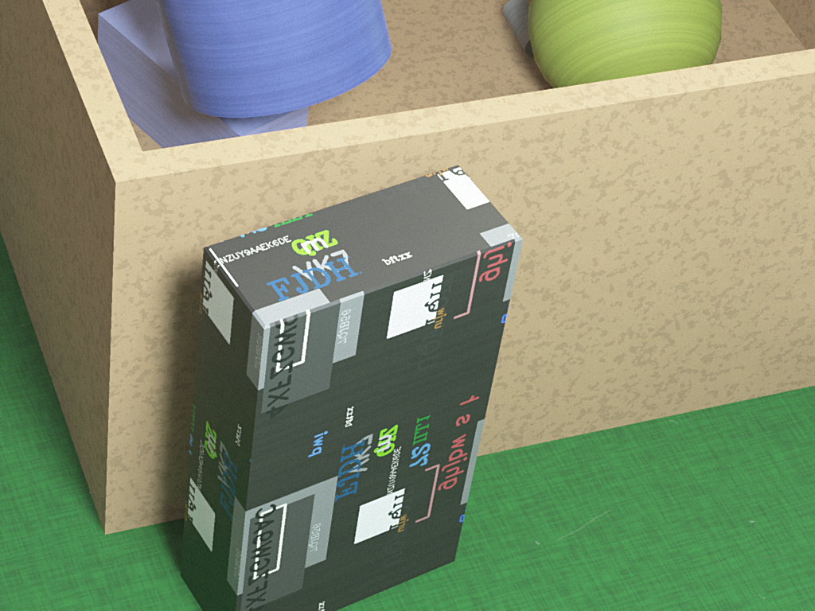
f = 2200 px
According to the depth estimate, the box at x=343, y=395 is 27.0 inches from the camera.
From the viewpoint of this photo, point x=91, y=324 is 29.1 inches away.
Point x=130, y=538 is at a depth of 30.9 inches.
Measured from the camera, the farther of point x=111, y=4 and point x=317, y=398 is point x=111, y=4.
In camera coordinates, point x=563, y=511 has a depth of 32.2 inches.
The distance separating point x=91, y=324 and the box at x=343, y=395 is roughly 4.1 inches.
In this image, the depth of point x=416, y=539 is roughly 30.3 inches.
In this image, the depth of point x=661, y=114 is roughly 28.8 inches.
